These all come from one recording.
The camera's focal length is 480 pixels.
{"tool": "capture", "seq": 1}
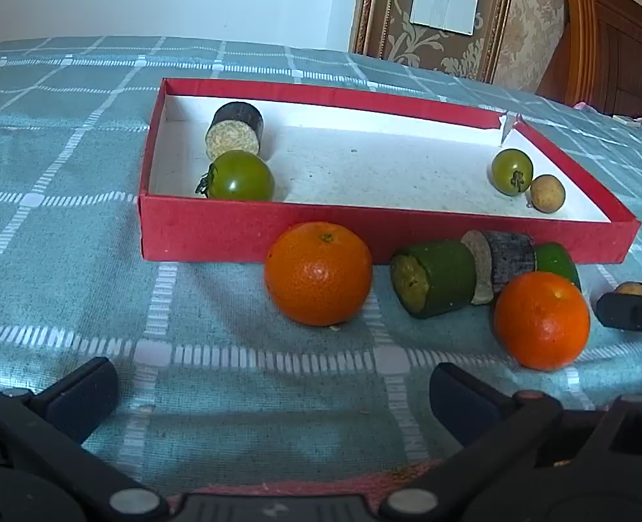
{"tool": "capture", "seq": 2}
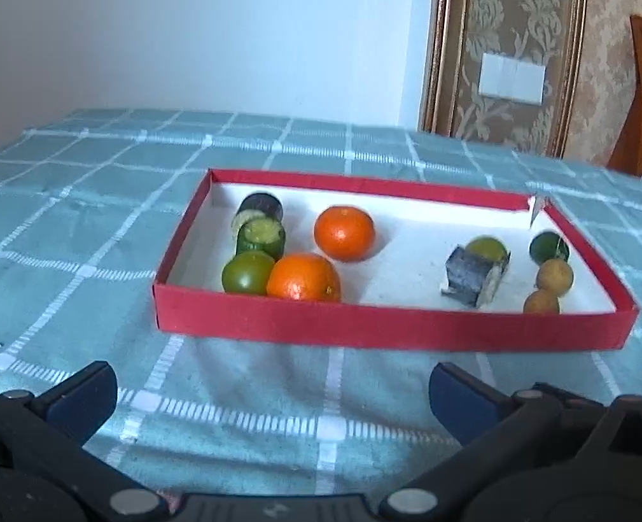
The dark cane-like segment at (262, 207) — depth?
33.8cm
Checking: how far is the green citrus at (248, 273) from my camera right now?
27.1cm
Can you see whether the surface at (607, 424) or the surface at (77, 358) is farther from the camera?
the surface at (77, 358)
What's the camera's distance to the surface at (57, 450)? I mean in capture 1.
6.8cm
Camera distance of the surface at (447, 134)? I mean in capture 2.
93.8cm
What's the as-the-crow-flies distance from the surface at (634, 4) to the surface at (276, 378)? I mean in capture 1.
165.9cm
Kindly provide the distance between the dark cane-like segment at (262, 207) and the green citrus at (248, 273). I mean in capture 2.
8.2cm
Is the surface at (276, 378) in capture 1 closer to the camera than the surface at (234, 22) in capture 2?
yep
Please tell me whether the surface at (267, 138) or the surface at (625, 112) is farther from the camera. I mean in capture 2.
the surface at (625, 112)
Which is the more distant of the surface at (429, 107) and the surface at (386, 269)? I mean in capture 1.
the surface at (429, 107)
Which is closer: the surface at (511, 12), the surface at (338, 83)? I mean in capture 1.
the surface at (338, 83)
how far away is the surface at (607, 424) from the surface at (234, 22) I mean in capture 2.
94.1cm
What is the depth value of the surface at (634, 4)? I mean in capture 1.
112.1cm
